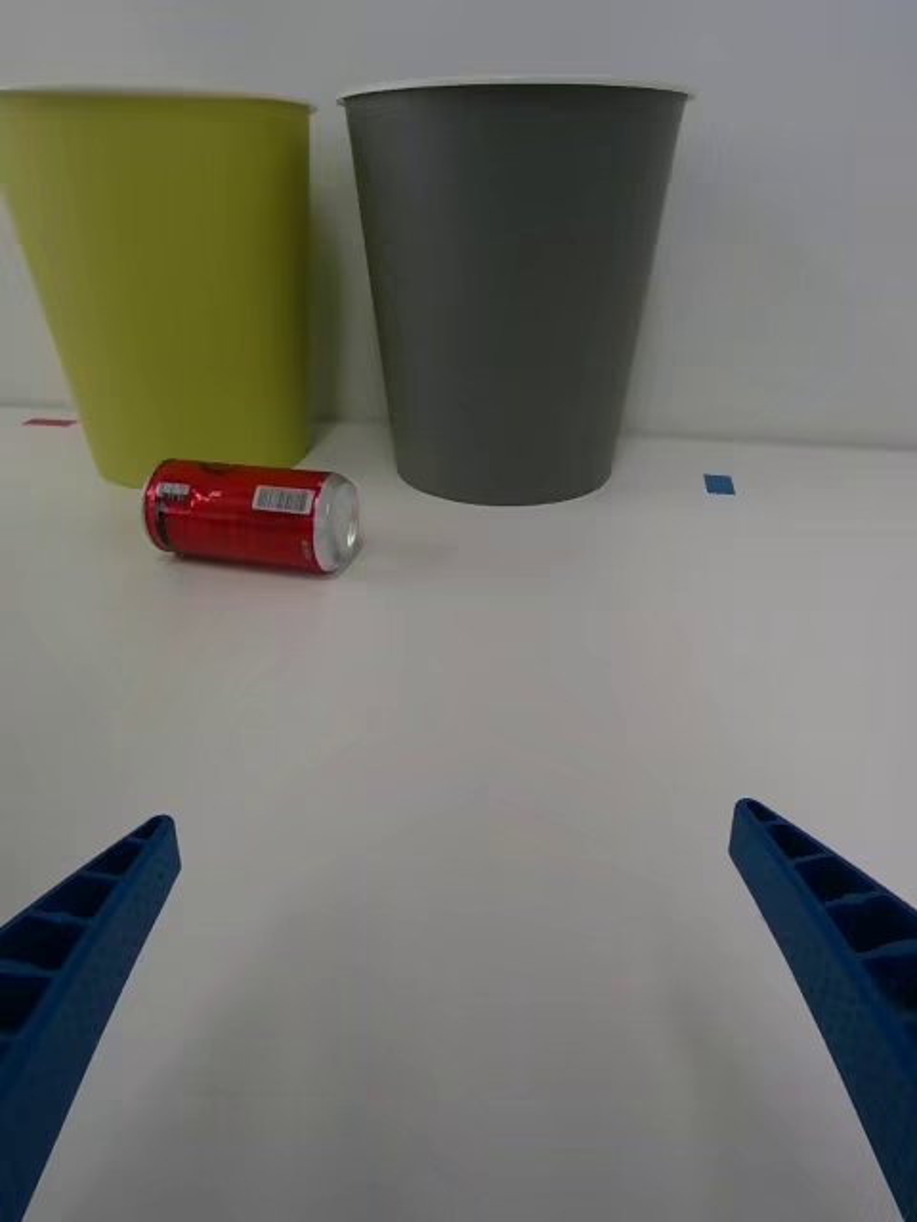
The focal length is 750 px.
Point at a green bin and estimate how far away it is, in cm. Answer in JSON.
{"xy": [174, 287], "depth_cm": 43.9}
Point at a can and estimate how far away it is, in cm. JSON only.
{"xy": [253, 514], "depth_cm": 38.0}
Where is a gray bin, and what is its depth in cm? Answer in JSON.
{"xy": [512, 287], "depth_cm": 41.3}
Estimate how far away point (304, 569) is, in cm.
39.6
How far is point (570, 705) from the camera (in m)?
0.306
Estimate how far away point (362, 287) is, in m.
0.585
